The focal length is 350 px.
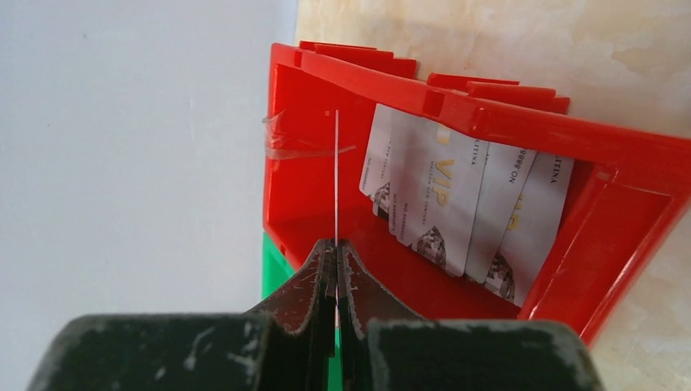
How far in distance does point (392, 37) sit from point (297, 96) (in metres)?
0.075

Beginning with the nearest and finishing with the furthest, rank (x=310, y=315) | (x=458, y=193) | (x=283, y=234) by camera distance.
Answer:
1. (x=310, y=315)
2. (x=458, y=193)
3. (x=283, y=234)

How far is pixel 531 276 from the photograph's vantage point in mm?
162

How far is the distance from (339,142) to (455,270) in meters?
0.107

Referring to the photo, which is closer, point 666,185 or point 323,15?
point 666,185

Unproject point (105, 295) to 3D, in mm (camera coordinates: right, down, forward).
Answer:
(-260, 106, 378)

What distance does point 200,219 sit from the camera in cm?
39.6

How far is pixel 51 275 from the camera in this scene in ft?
1.102

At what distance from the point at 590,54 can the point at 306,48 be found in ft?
0.396

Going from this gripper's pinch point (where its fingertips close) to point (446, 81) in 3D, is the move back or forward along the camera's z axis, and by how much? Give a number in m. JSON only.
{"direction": "back", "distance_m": 0.038}

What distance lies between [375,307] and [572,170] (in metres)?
0.113

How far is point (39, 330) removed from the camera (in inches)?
14.05

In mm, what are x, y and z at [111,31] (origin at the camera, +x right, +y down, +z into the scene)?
(-180, -127, 267)

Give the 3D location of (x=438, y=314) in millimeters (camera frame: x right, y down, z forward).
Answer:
(46, 58, 175)

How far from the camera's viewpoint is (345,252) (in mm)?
121

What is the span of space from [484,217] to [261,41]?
0.879 ft

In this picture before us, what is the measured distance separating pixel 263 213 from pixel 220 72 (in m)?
0.170

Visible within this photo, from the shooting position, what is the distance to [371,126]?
0.789 feet

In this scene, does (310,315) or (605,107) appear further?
(605,107)

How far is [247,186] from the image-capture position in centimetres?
40.8

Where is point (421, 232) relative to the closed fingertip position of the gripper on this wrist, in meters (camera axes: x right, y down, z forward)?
(0.050, 0.000, 0.063)

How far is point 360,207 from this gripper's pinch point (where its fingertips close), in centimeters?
11.5

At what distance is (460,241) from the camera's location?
0.189 metres

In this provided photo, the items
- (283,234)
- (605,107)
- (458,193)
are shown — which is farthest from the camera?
(283,234)

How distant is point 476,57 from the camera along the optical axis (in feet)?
0.577

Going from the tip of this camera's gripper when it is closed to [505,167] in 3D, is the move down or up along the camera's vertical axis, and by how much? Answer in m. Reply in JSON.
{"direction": "up", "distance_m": 0.035}

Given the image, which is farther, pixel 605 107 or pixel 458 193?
pixel 458 193
